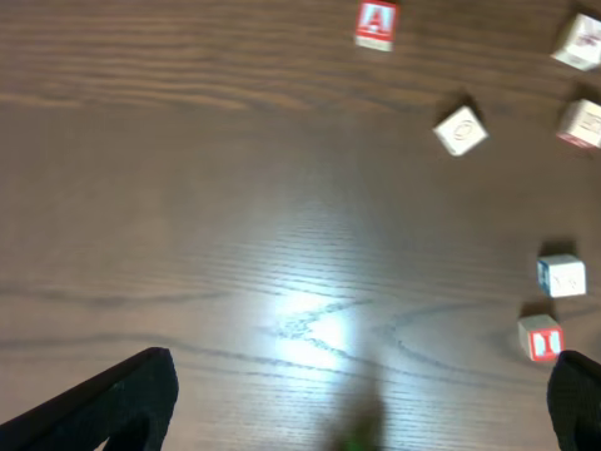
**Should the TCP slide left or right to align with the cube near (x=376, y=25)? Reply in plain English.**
To reach the cube near (x=376, y=25), the hand has to go right.

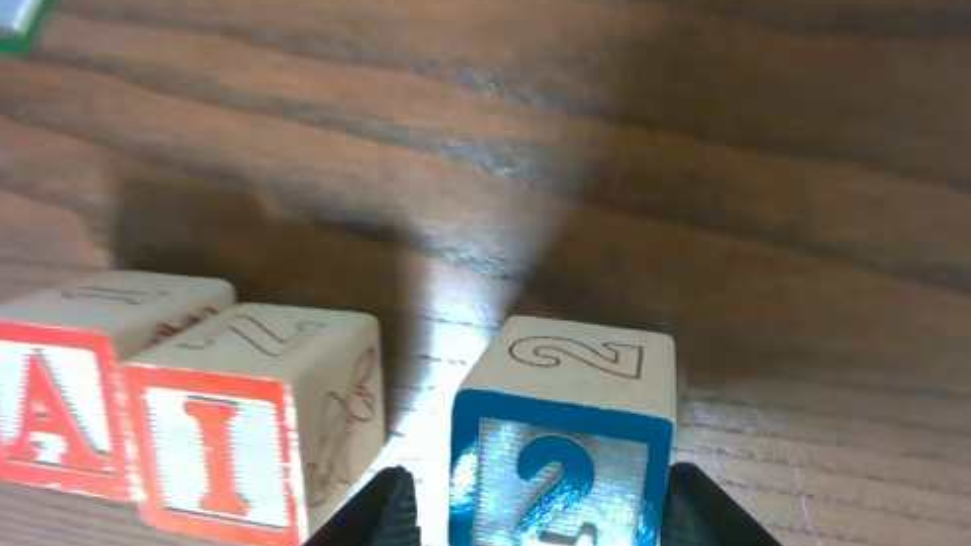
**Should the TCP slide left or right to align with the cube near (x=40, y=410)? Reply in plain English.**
To reach the cube near (x=40, y=410), the hand has to go left.

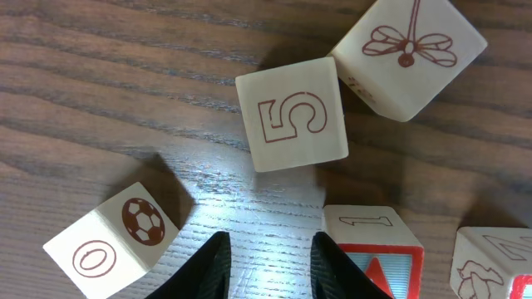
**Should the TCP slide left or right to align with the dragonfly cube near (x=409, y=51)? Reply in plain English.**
To reach the dragonfly cube near (x=409, y=51), the hand has to go right.

